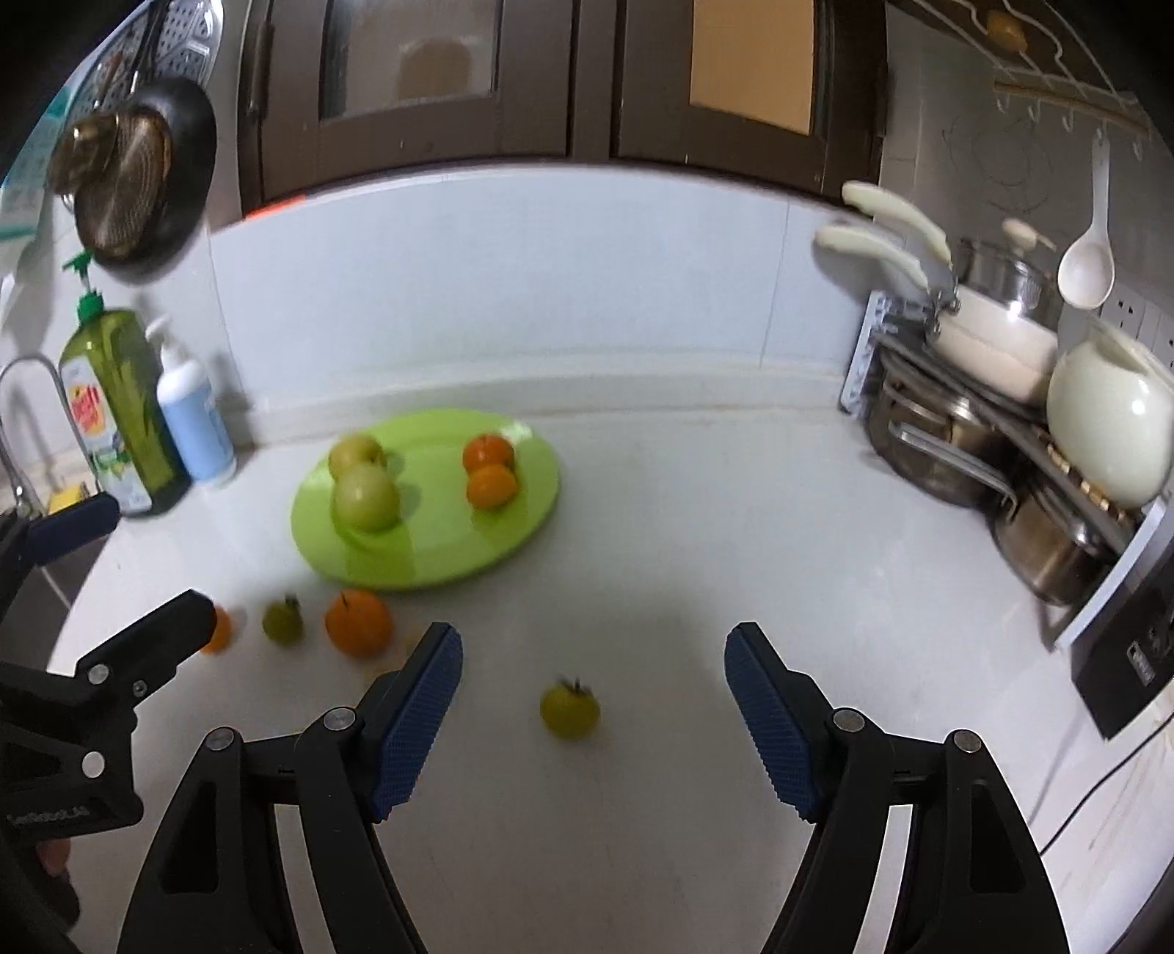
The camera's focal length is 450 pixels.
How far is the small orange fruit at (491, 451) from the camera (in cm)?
36.2
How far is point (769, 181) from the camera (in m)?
0.40
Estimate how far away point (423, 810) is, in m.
0.17
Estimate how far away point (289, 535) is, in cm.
31.2
